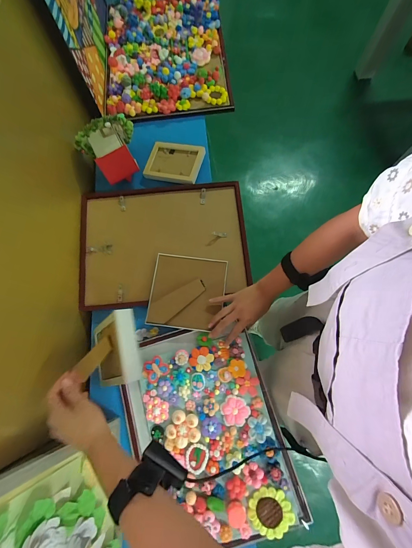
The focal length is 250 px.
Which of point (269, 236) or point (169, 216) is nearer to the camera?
point (169, 216)

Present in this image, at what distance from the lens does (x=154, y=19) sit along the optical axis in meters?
0.851

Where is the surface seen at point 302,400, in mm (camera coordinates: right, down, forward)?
(128, 167, 336)

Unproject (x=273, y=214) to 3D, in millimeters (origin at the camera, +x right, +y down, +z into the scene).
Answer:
(396, -353, 1498)

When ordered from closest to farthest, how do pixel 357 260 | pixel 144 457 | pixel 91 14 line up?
pixel 357 260
pixel 144 457
pixel 91 14

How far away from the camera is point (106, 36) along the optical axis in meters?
0.832

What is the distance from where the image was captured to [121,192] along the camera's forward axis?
67.8cm

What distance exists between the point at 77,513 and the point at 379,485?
46.8 cm

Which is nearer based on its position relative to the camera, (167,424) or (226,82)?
(167,424)

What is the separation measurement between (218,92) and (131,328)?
0.736 meters

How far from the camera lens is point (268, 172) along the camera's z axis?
158.9 centimetres

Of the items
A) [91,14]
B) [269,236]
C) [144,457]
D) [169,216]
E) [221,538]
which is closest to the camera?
[144,457]

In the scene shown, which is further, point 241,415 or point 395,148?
point 395,148

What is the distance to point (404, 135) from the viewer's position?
5.226ft

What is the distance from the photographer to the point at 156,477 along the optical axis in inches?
12.83

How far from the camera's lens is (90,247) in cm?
64.9

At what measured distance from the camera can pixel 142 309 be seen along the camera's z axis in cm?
62.5

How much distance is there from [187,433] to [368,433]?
0.414 metres

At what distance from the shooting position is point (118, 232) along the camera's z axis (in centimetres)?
65.8

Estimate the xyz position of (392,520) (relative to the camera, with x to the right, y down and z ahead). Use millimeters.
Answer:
(129, 171, 175)

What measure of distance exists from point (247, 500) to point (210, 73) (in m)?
1.102

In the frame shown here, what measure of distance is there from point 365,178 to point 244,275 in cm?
139.5

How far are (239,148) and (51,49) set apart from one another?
1.309m
